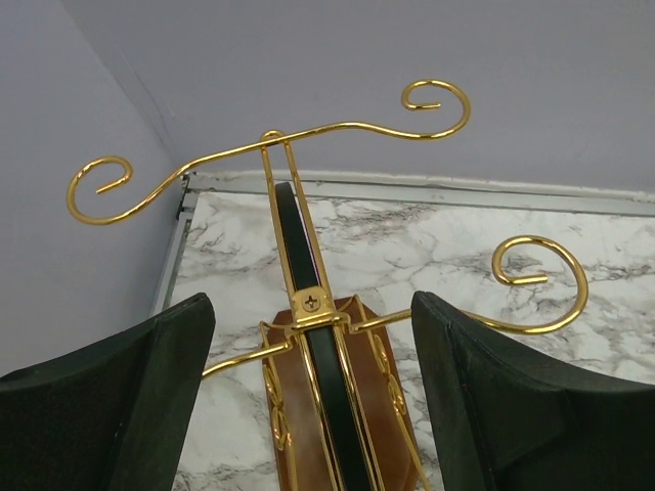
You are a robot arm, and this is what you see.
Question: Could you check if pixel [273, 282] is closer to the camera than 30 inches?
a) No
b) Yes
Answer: b

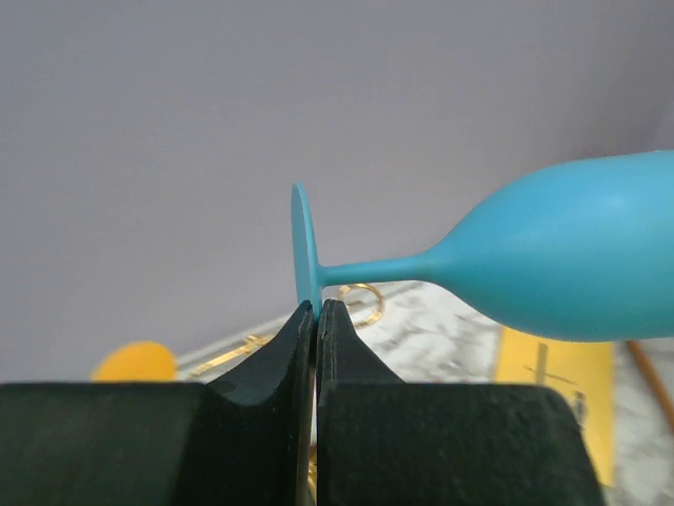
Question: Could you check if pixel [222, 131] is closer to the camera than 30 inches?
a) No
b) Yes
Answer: b

